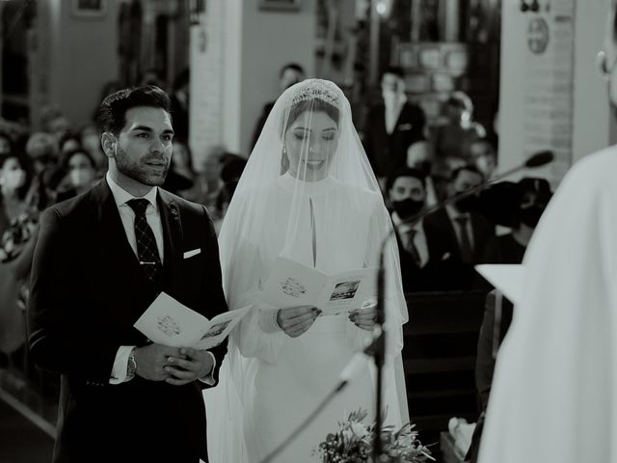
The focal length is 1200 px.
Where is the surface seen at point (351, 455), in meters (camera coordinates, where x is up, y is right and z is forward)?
(-0.68, 0.13, 3.62)

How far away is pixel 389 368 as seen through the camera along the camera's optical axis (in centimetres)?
459

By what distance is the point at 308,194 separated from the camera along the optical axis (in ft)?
14.8

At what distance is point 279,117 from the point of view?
458 cm

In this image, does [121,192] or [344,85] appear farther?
[344,85]

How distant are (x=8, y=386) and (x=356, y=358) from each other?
22.2 ft

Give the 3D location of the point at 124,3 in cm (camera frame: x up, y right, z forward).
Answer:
(446, -359, 2342)

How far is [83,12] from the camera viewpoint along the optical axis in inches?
827

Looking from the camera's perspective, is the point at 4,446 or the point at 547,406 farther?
the point at 4,446

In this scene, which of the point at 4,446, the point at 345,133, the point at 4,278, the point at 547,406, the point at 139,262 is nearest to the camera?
the point at 547,406

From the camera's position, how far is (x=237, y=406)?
14.9ft

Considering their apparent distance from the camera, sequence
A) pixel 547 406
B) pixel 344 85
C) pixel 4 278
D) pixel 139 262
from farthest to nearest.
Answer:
pixel 344 85 → pixel 4 278 → pixel 139 262 → pixel 547 406

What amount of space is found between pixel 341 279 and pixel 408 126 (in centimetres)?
923

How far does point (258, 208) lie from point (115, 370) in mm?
1002

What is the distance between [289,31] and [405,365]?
7394 millimetres

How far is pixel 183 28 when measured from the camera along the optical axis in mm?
24703

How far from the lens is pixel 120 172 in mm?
3959

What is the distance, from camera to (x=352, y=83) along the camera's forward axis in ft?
70.9

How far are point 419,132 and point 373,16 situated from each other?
30.4 feet

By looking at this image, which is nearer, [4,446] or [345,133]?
[345,133]

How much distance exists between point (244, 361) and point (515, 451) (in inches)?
108

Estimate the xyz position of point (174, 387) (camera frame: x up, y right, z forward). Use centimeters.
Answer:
(-52, -44, 396)

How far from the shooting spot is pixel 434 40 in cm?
2125
